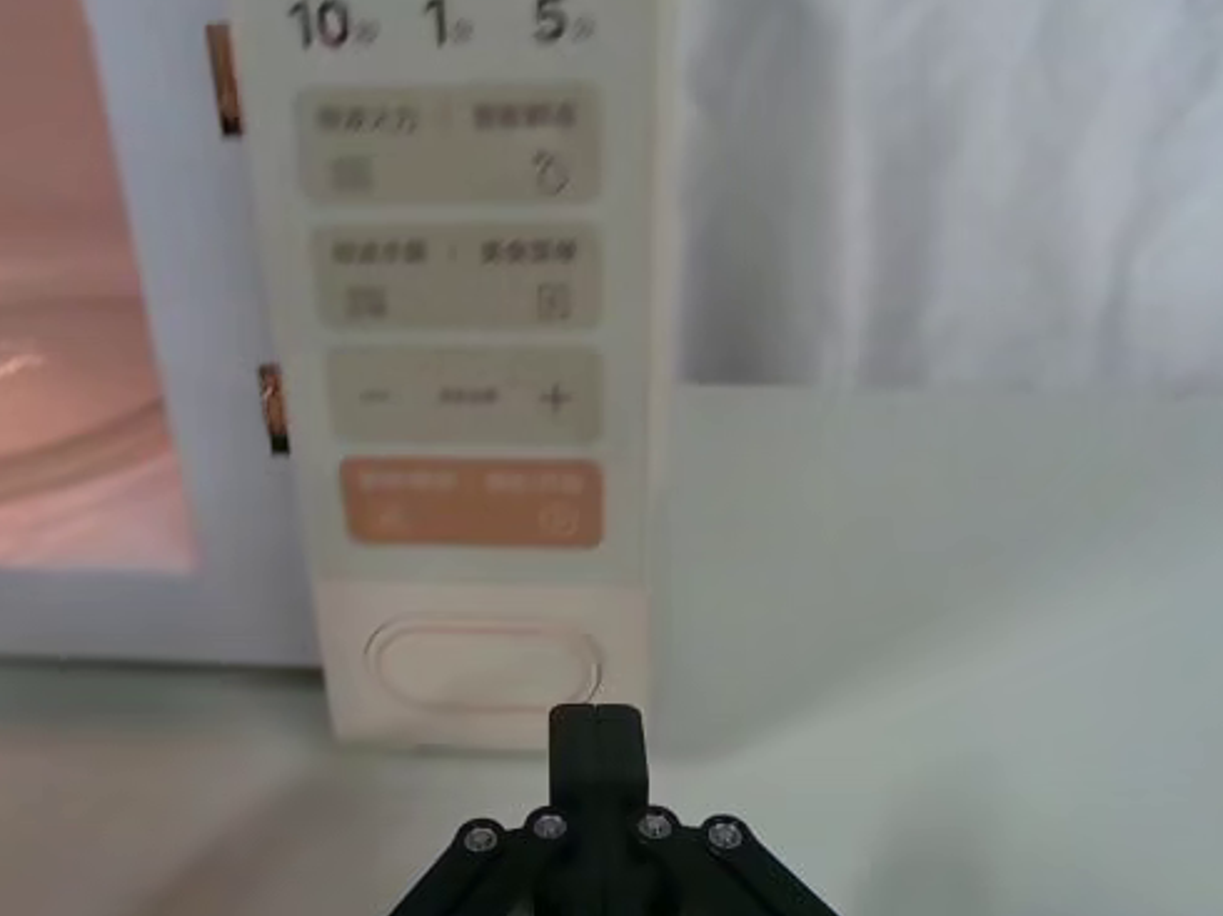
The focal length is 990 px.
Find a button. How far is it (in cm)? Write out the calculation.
Pixel: (438, 665)
Edges: (370, 666), (600, 666)
Apparent size = 600 − 370 = 230 px
True size ≈ 5.7 cm
Depth = focal length × true size ÷ apparent size = 990 × 5.7 ÷ 230 = 24.5 cm
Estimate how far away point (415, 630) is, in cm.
23.8
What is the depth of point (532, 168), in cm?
18.9
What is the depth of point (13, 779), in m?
0.26
